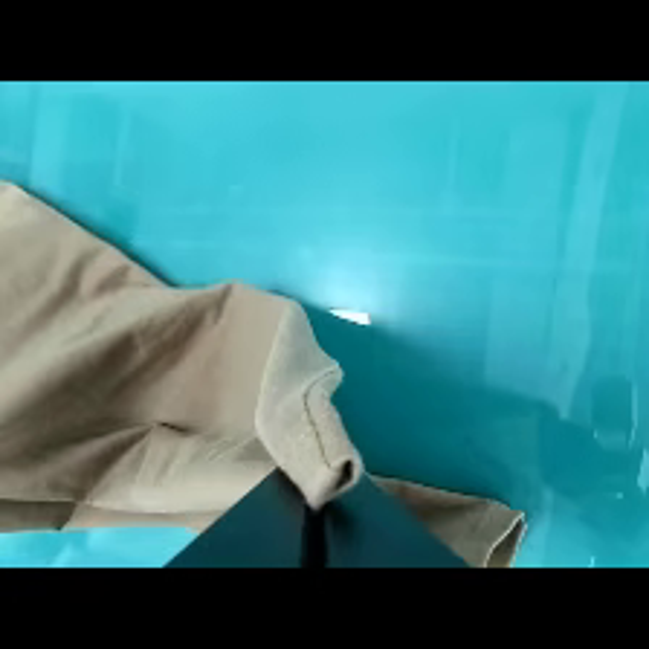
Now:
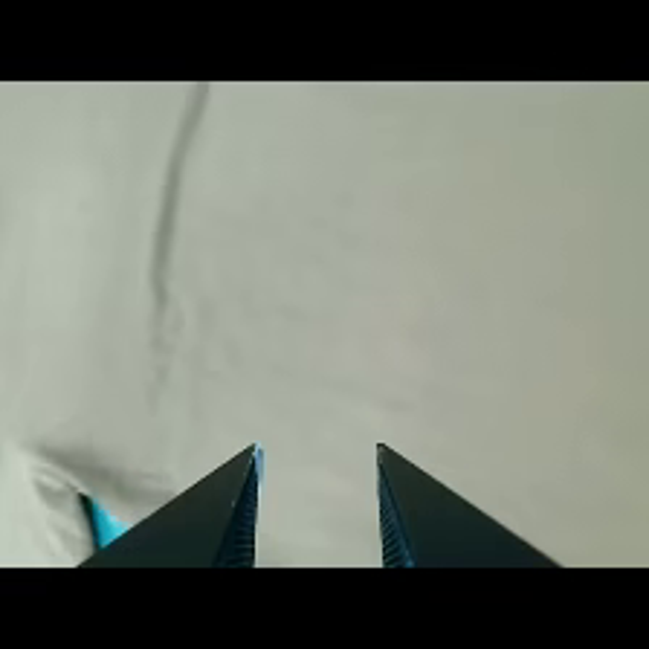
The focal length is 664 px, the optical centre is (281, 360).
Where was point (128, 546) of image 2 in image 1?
on the gripper
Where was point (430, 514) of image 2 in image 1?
on the gripper
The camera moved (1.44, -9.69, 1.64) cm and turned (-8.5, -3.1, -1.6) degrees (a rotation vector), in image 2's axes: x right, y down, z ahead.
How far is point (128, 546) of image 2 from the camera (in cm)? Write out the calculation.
Same point in image 1: it moves with the camera, so can't triangulate
Estimated depth ~ 11.3 cm
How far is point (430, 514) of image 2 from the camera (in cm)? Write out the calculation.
Same point in image 1: it moves with the camera, so can't triangulate
Estimated depth ~ 12.3 cm
